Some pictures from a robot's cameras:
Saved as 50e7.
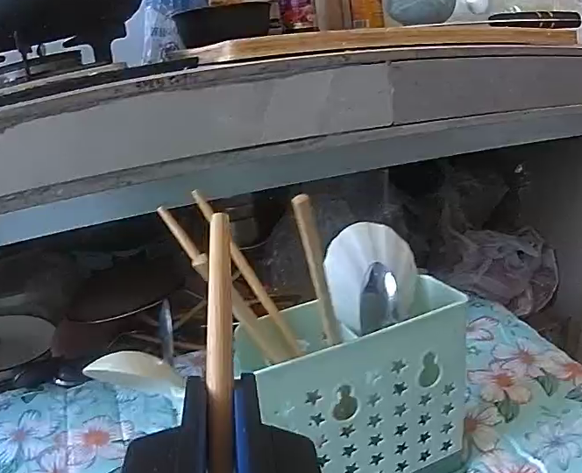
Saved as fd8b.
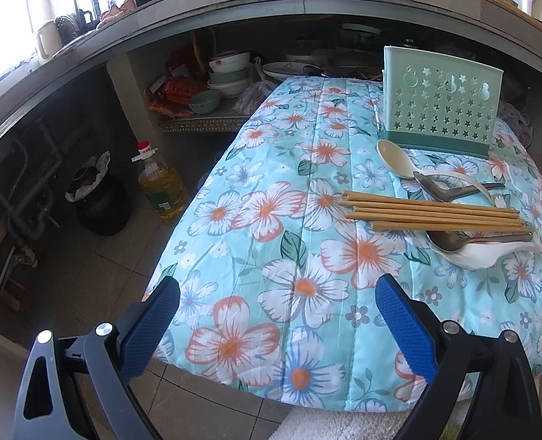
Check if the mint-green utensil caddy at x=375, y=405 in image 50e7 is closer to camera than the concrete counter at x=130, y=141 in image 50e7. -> Yes.
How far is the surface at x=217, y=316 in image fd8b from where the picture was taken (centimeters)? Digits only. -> 17.9
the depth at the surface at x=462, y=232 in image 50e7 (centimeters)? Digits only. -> 80.9
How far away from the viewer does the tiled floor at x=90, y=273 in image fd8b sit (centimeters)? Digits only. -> 82.0
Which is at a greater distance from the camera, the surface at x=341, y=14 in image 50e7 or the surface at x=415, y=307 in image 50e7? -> surface at x=341, y=14 in image 50e7
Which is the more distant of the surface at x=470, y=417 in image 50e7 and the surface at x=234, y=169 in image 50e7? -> surface at x=234, y=169 in image 50e7
